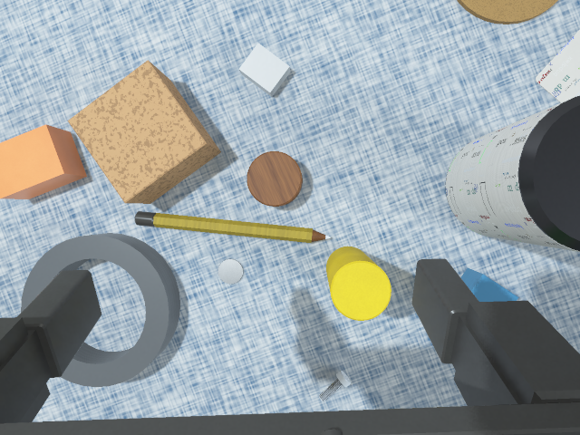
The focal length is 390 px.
closest to lens, the block at pixel (265, 70) or the can at pixel (523, 180)	can
deeper object, the box at pixel (144, 135) vs the coin at pixel (230, 271)	coin
lens-to-cylinder at pixel (275, 178) distance (cm)	27.3
